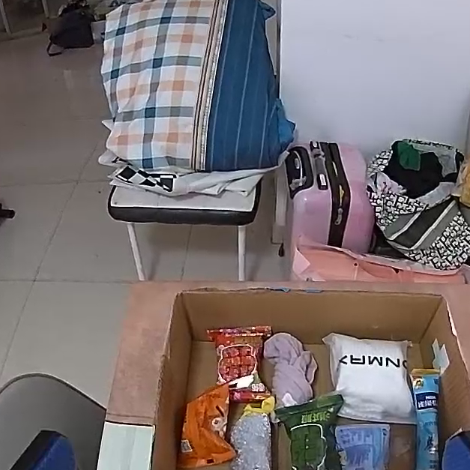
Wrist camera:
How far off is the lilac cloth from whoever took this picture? approx. 56.4 cm
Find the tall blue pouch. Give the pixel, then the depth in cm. <426, 429>, 50.4 cm
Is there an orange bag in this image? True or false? true
